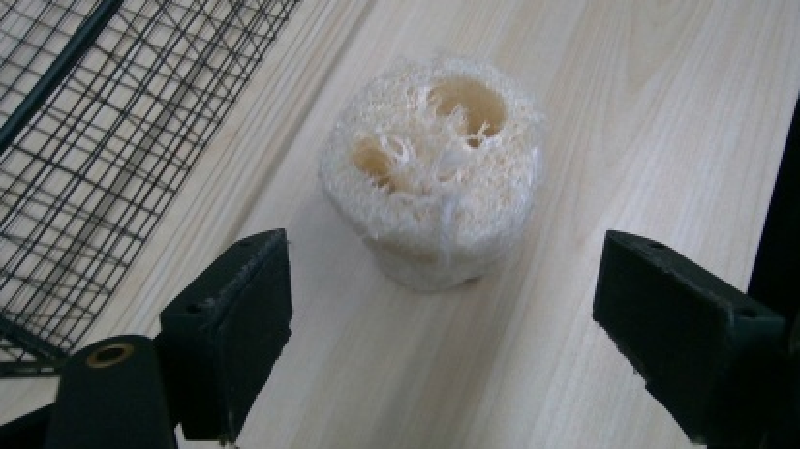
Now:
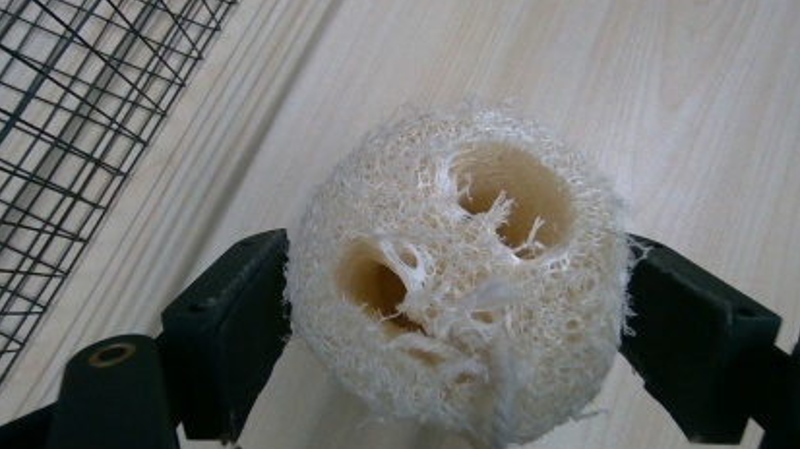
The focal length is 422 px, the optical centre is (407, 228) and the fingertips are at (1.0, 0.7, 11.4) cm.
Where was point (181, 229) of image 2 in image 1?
[242, 184]
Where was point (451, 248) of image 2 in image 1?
[424, 139]
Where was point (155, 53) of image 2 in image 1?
[227, 57]
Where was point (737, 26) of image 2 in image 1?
[694, 18]
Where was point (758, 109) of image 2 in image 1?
[714, 83]
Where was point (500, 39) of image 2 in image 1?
[493, 38]
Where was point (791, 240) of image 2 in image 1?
[742, 201]
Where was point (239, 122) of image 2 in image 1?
[288, 105]
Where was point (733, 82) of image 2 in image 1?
[691, 62]
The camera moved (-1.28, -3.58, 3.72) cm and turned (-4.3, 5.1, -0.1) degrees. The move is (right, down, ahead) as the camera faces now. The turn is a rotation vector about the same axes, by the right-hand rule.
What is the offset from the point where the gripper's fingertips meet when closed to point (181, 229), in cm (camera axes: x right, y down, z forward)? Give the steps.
Same point in image 1: (242, 184)
Lens distortion: small
Without the rotation = (242, 184) rotated by (4.3, -5.1, 0.1) degrees = (195, 149)
Shift in y = 149 - 229 = -80 px
Pixels from centre = 149 - 228 = -79 px
Depth = (focal length × move down - pixels from centre × move ahead) / shift = (422 × (-3.58) - (-79) × 3.72) / (-80) = (-1510.76 - (-293.88)) / (-80) = -1216.88 / (-80) = 15.2 cm
Right of the camera = (x - centre x) × depth / focal length = (181 - 407) × 15.2 / 422 = -8.1 cm
Down from the camera = (y - centre y) × depth / focal length = (229 - 228) × 15.2 / 422 = 0.0 cm
Offset = (right, down, depth) - fingertips = (-8.1, 0.0, 15.2) - (1.0, 0.7, 11.4) = (-9.1, -0.7, 3.8) cm
Between the fingers? no
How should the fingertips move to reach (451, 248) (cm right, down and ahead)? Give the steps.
Same point in image 1: (424, 139)
Lens distortion: small
Without the rotation = (424, 139) rotated by (4.3, -5.1, 0.1) degrees = (387, 105)
Shift in y = 105 - 248 = -143 px
Pixels from centre = 105 - 228 = -123 px
Depth = (focal length × move down - pixels from centre × move ahead) / shift = (422 × (-3.58) - (-123) × 3.72) / (-143) = (-1510.76 - (-457.56)) / (-143) = -1053.2 / (-143) = 7.4 cm
Right of the camera = (x - centre x) × depth / focal length = (451 - 407) × 7.4 / 422 = 0.8 cm
Down from the camera = (y - centre y) × depth / focal length = (248 - 228) × 7.4 / 422 = 0.4 cm
Offset = (right, down, depth) - fingertips = (0.8, 0.4, 7.4) - (1.0, 0.7, 11.4) = (-0.2, -0.3, -4.0) cm
Between the fingers? maybe
